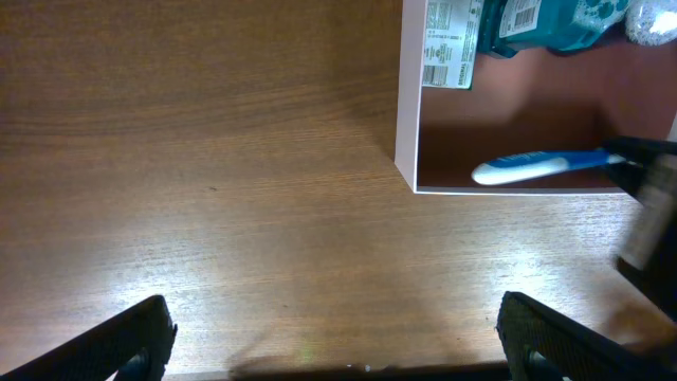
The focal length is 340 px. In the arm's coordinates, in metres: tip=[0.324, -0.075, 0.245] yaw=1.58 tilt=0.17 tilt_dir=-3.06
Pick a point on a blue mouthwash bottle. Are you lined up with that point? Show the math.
Blue mouthwash bottle: pixel (563, 25)
Spot straight below the gripper: (343, 153)
Offset right in the picture ≈ 0.122 m
Offset up in the picture ≈ 0.096 m
Picture right, in the arm's axes = (cos(yaw), sin(yaw)) = (cos(1.58), sin(1.58)) = (-0.009, 1.000)
Picture up, in the arm's axes = (-sin(yaw), cos(yaw)) = (-1.000, -0.009)
Move = offset right * picture right + offset up * picture up = 0.122 * (-0.009, 1.000) + 0.096 * (-1.000, -0.009) = (-0.097, 0.121) m
Target = tip + move = (0.324, -0.075) + (-0.097, 0.121) = (0.227, 0.046) m
Distance to move = sqrt((-0.097)^2 + 0.121^2) = 0.155 m
Lined up (within 0.02 m)? 0.155 >= 0.02, so no
